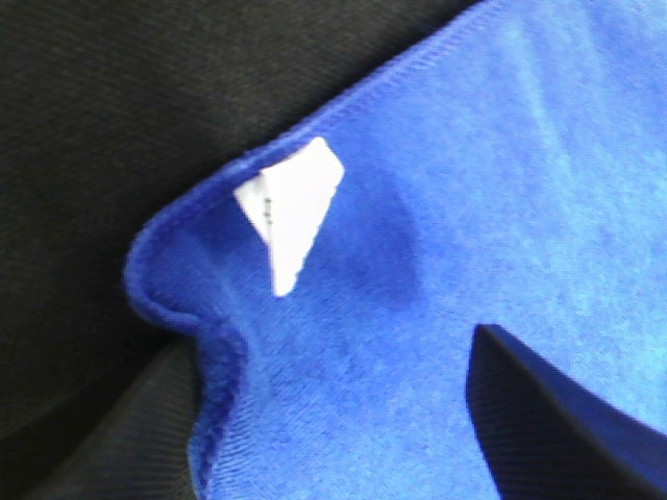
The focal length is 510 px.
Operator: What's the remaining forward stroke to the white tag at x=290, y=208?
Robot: 0.6 in
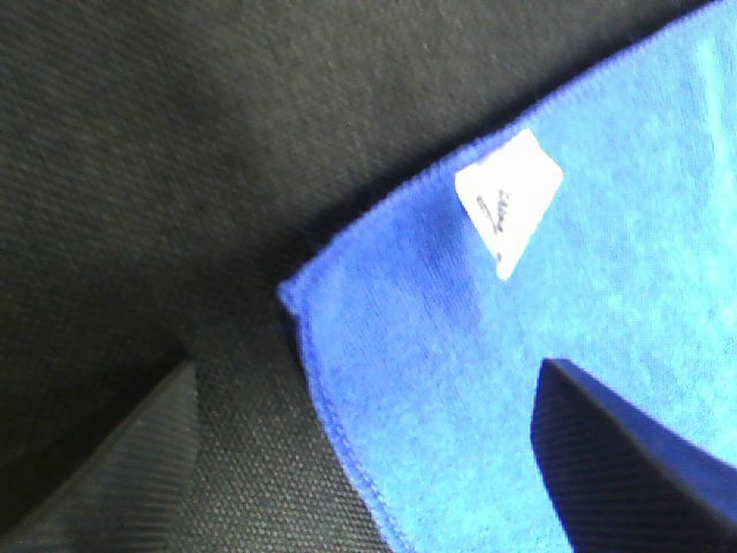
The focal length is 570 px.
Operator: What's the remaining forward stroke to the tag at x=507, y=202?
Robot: 1.6 in
